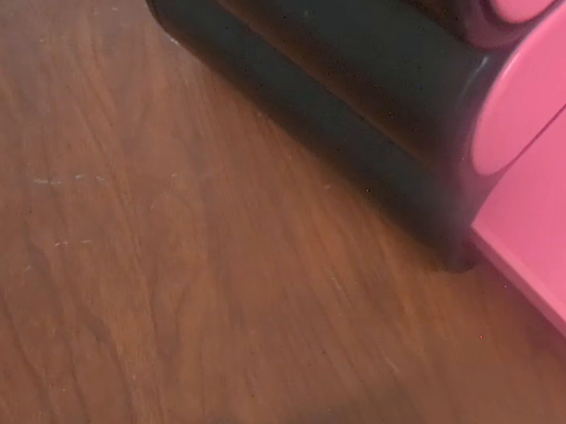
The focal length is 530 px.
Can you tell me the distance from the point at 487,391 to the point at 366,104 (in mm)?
120

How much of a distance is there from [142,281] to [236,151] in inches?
2.85

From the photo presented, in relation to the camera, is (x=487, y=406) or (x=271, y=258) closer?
(x=487, y=406)

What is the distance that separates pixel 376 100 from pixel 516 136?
4.7 centimetres

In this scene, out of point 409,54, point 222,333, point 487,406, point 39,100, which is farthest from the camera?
point 39,100

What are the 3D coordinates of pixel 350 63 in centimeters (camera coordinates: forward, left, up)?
(16.2, -2.1, 4.0)

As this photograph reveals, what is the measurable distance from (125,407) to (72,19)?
215 millimetres

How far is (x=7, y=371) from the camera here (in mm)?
268

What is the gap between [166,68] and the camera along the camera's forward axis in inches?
12.99

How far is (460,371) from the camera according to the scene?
0.692ft

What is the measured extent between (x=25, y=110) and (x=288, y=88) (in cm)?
16.7

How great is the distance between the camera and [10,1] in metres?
0.38

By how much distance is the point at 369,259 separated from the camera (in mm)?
246

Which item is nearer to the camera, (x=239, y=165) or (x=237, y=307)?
(x=237, y=307)

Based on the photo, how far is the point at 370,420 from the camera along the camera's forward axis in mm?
213

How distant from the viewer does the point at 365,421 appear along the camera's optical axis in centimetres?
21.4

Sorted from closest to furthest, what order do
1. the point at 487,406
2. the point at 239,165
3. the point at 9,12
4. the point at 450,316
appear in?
the point at 487,406 → the point at 450,316 → the point at 239,165 → the point at 9,12

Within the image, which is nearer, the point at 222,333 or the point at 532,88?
the point at 532,88

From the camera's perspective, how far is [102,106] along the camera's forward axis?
0.33m

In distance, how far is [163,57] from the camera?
0.33 m

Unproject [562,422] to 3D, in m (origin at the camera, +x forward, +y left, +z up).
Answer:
(0.189, -0.110, -0.080)

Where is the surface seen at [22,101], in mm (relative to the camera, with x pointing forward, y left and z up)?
(342, 124, 51)

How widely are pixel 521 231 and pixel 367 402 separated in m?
0.10
